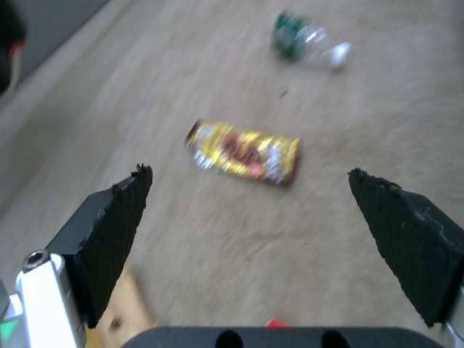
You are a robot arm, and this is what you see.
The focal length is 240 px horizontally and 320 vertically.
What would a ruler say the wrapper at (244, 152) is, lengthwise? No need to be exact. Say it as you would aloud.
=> Twenty-one centimetres
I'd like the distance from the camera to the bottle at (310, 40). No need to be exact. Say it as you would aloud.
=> Forty-seven centimetres
